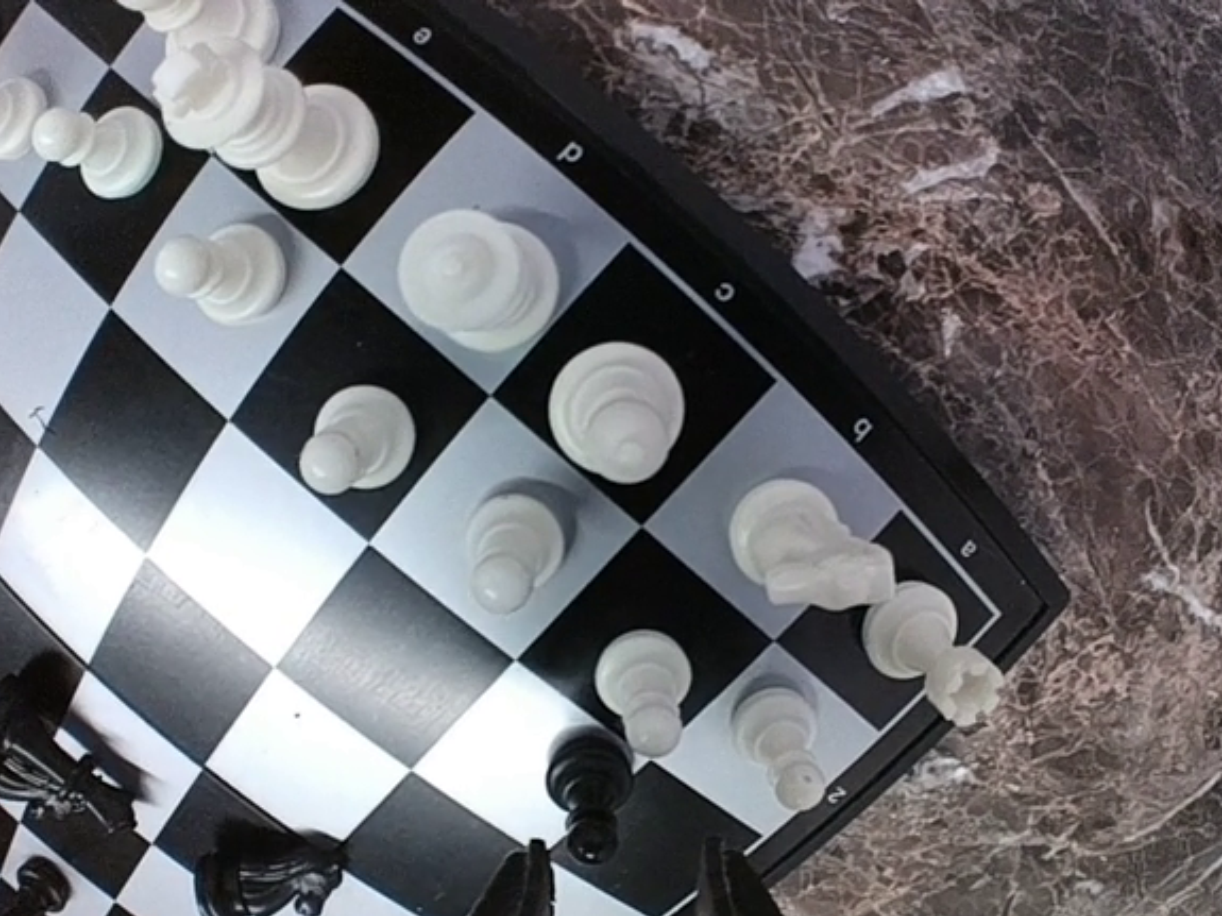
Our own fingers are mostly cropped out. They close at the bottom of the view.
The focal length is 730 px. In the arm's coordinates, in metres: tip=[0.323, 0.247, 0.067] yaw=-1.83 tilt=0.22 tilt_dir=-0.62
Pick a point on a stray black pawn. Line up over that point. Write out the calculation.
Stray black pawn: at (591, 783)
Going straight down, the gripper lands at: (612, 781)
Offset right in the image ≈ -0.004 m
Offset up in the image ≈ -0.001 m
Image right, in the arm's axes = (cos(yaw), sin(yaw)) = (cos(-1.83), sin(-1.83)) = (-0.256, -0.967)
Image up, in the arm's axes = (-sin(yaw), cos(yaw)) = (0.967, -0.256)
Move = offset right * image right + offset up * image up = -0.004 * (-0.256, -0.967) + (-0.001) * (0.967, -0.256) = (0.000, 0.004) m
Goal = tip + move = (0.323, 0.247) + (0.000, 0.004) = (0.323, 0.251) m
Length of the move = sqrt(0.000^2 + 0.004^2) = 0.004 m
Lined up before the move (within 0.02 m)? 0.004 < 0.02, so yes
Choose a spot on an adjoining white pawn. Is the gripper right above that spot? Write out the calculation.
Adjoining white pawn: at (647, 685)
Going straight down, the gripper lands at: (612, 781)
Offset right in the image ≈ 0.006 m
Offset up in the image ≈ 0.018 m
Image right, in the arm's axes = (cos(yaw), sin(yaw)) = (cos(-1.83), sin(-1.83)) = (-0.256, -0.967)
Image up, in the arm's axes = (-sin(yaw), cos(yaw)) = (0.967, -0.256)
Move = offset right * image right + offset up * image up = 0.006 * (-0.256, -0.967) + 0.018 * (0.967, -0.256) = (0.016, -0.010) m
Goal = tip + move = (0.323, 0.247) + (0.016, -0.010) = (0.339, 0.237) m
Length of the move = sqrt(0.016^2 + (-0.010)^2) = 0.019 m
Lined up (within 0.02 m)? 0.019 < 0.02, so yes
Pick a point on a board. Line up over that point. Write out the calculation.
Board: at (396, 659)
Going straight down, the gripper lands at: (612, 781)
Offset right in the image ≈ -0.037 m
Offset up in the image ≈ 0.019 m
Image right, in the arm's axes = (cos(yaw), sin(yaw)) = (cos(-1.83), sin(-1.83)) = (-0.256, -0.967)
Image up, in the arm's axes = (-sin(yaw), cos(yaw)) = (0.967, -0.256)
Move = offset right * image right + offset up * image up = -0.037 * (-0.256, -0.967) + 0.019 * (0.967, -0.256) = (0.028, 0.031) m
Goal = tip + move = (0.323, 0.247) + (0.028, 0.031) = (0.351, 0.278) m
Length of the move = sqrt(0.028^2 + 0.031^2) = 0.042 m
Lined up before the move (within 0.02 m)? 0.042 >= 0.02, so no
